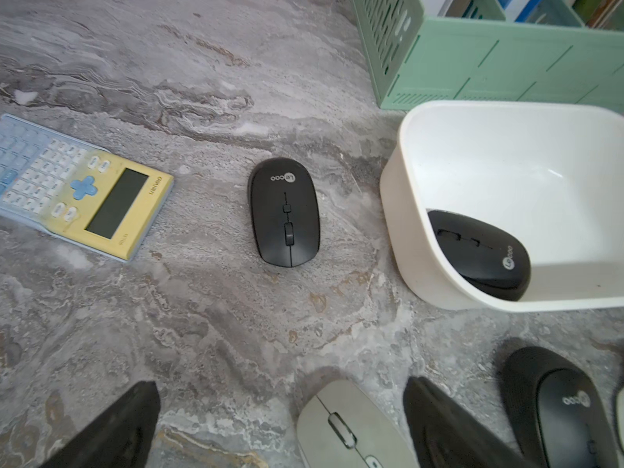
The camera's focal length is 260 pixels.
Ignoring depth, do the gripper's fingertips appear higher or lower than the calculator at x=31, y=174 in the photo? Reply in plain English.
The gripper's fingertips are lower in the photo.
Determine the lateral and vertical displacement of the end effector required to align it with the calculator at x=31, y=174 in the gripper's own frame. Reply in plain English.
The alignment correction needed for the calculator at x=31, y=174 in the gripper's frame is 20.2cm left and 3.6cm up.
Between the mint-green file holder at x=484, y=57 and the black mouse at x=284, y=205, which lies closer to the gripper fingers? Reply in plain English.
The closer one is the black mouse.
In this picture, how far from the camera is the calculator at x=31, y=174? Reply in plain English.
21.2cm.
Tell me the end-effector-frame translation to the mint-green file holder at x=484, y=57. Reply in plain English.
It's 19.7cm right, 12.0cm up and 23.9cm forward in the gripper's frame.
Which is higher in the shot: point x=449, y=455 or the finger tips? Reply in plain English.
The finger tips are higher in the shot.
